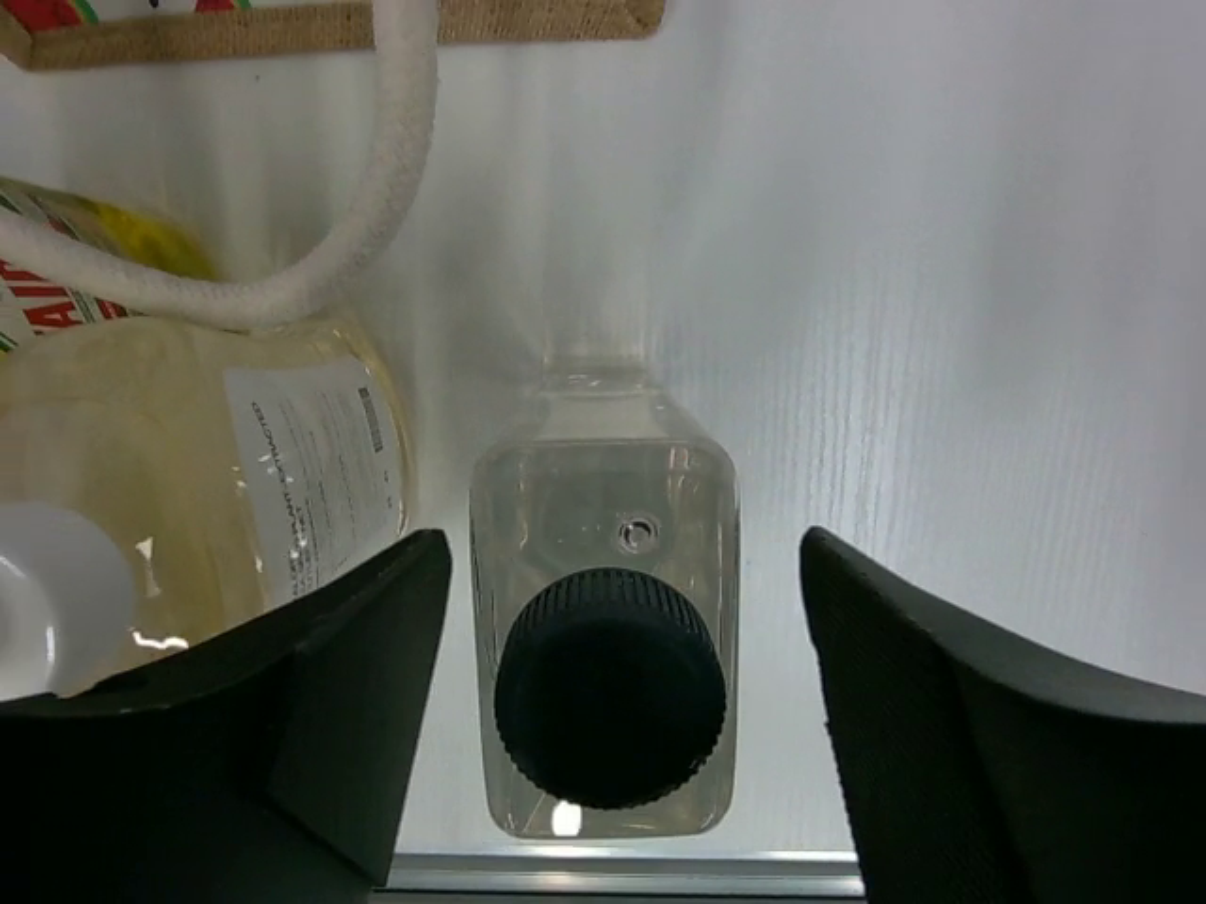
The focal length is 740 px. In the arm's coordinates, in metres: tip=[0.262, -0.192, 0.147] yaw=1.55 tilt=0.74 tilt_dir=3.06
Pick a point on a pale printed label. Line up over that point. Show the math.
Pale printed label: pixel (315, 434)
Where the gripper would land: (617, 547)
Error right in the picture ≈ -0.077 m
Error up in the picture ≈ 0.019 m
Picture right, in the arm's axes = (cos(yaw), sin(yaw)) = (cos(1.55), sin(1.55)) = (0.021, 1.000)
Picture up, in the arm's axes = (-sin(yaw), cos(yaw)) = (-1.000, 0.021)
Move = error right × picture right + error up × picture up = -0.077 × (0.021, 1.000) + 0.019 × (-1.000, 0.021) = (-0.021, -0.077) m
New position = tip + move = (0.262, -0.192) + (-0.021, -0.077) = (0.241, -0.269) m
Length of the move = √((-0.021)² + (-0.077)²) = 0.080 m
Lined up to begin with (within 0.02 m)? 0.080 ≥ 0.02, so no
